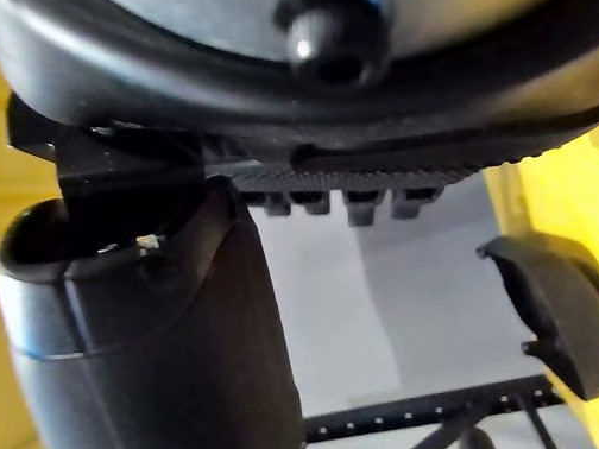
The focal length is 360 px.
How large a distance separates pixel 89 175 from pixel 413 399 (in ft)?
2.338

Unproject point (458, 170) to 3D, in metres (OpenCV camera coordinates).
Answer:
(0.034, -0.011, 0.077)

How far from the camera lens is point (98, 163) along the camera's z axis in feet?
0.211

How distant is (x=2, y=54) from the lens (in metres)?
0.056

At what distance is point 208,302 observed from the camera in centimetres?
6.1

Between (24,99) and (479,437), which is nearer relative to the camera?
(24,99)

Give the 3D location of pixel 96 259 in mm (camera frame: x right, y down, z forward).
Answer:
(-30, 5, 53)

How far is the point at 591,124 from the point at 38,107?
97 millimetres

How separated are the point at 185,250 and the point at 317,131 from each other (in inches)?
1.14

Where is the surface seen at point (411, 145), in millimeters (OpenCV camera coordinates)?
(21, -15, 68)

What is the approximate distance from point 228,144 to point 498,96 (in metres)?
0.046

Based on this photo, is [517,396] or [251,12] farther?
[517,396]

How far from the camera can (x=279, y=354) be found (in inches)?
3.24

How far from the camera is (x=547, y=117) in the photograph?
0.062m

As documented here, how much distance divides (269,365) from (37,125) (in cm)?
6.3

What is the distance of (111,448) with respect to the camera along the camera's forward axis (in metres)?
0.058

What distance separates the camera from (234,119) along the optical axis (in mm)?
57

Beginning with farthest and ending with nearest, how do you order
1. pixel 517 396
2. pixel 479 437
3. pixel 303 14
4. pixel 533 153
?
pixel 517 396 > pixel 479 437 > pixel 533 153 > pixel 303 14

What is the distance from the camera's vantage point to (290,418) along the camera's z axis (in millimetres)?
81

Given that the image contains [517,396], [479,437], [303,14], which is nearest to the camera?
[303,14]

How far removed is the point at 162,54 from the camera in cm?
5.3

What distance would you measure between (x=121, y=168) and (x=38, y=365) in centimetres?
3.5

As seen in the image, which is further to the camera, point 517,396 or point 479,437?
point 517,396
